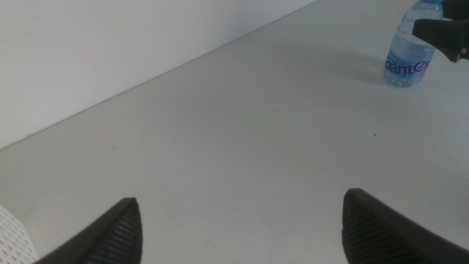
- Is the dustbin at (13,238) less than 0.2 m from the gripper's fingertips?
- no
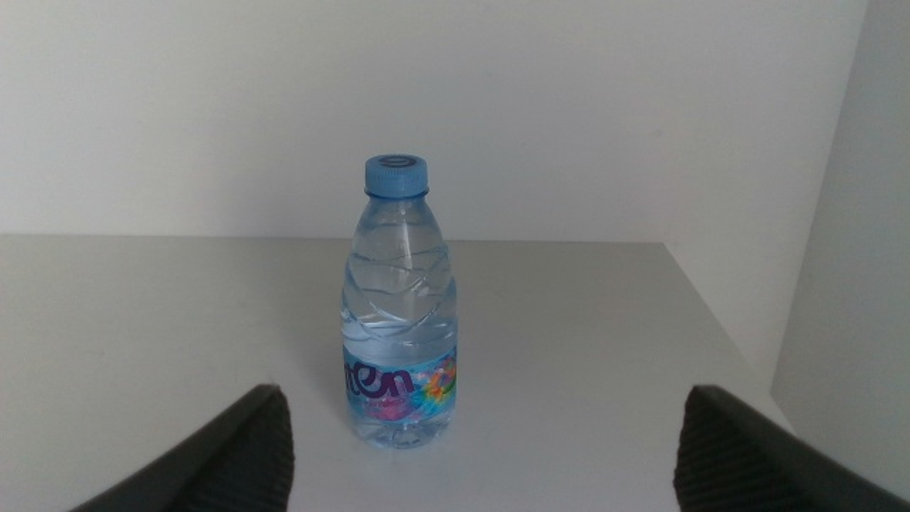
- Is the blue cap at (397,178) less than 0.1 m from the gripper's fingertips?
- no
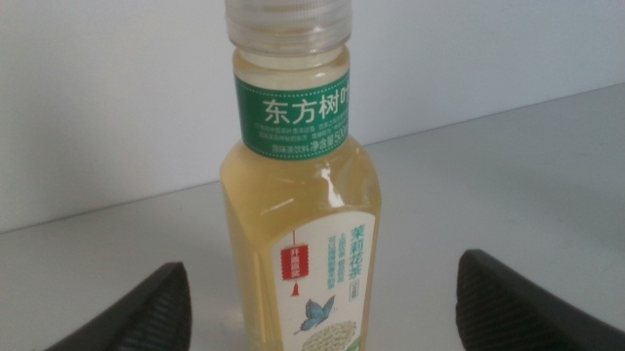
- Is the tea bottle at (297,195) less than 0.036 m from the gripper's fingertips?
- no
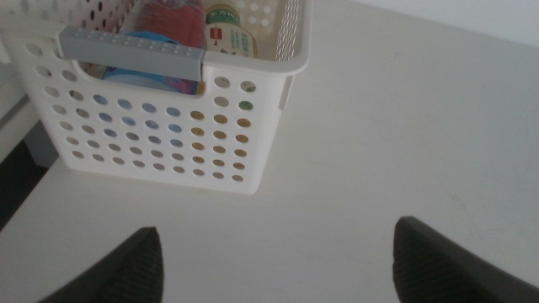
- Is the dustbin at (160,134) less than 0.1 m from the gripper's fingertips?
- no
